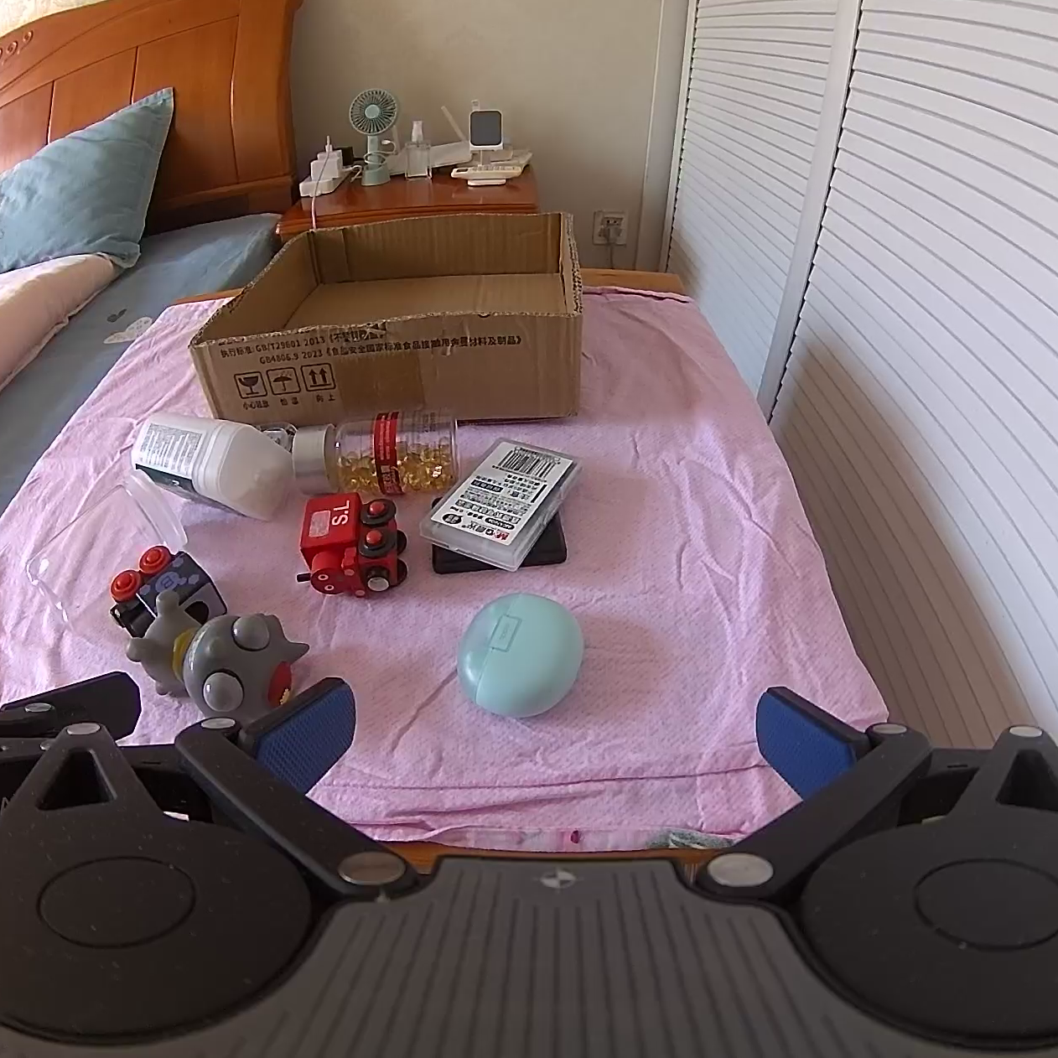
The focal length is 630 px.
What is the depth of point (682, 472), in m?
0.374
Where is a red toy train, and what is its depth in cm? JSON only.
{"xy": [353, 547], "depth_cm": 29.0}
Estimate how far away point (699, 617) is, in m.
0.298
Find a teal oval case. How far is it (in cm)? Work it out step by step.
Position in the image: (521, 656)
Edges: (458, 643), (580, 667)
Size in pixels = sqrt((580 - 458)^2 + (667 - 643)^2) = 124 px
Actual size: about 5.3 cm
Distance = focal length * actual size / size in pixels = 630 * 5.3 / 124 = 26.9 cm
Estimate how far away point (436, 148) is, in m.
1.116
